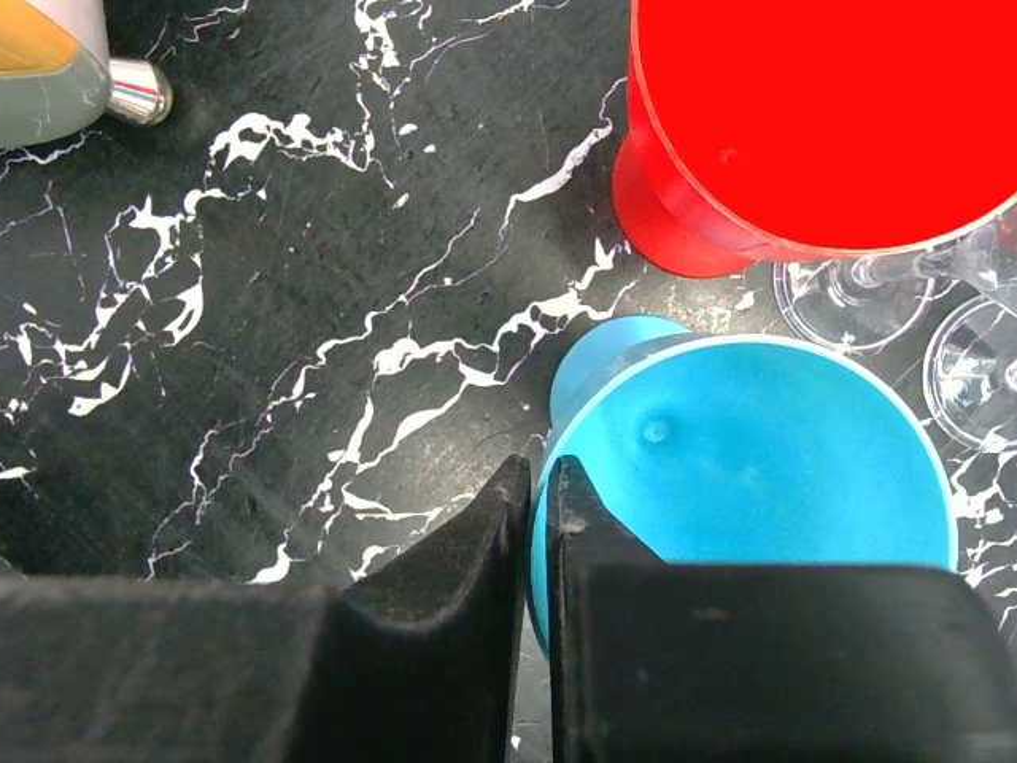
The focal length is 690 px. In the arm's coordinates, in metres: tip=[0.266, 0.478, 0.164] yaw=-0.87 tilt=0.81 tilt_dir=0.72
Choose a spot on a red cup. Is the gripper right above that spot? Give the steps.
Red cup: at (920, 88)
Spot straight below the gripper: (553, 409)
Offset right in the image ≈ 0.084 m
Offset up in the image ≈ 0.083 m
Image right, in the arm's axes = (cos(yaw), sin(yaw)) = (cos(-0.87), sin(-0.87)) = (0.645, -0.764)
Image up, in the arm's axes = (-sin(yaw), cos(yaw)) = (0.764, 0.645)
Move = offset right * image right + offset up * image up = 0.084 * (0.645, -0.764) + 0.083 * (0.764, 0.645) = (0.118, -0.011) m
New position = tip + move = (0.266, 0.478) + (0.118, -0.011) = (0.384, 0.467) m
Length of the move = sqrt(0.118^2 + (-0.011)^2) = 0.119 m
Lined up (within 0.02 m)? 0.119 >= 0.02, so no
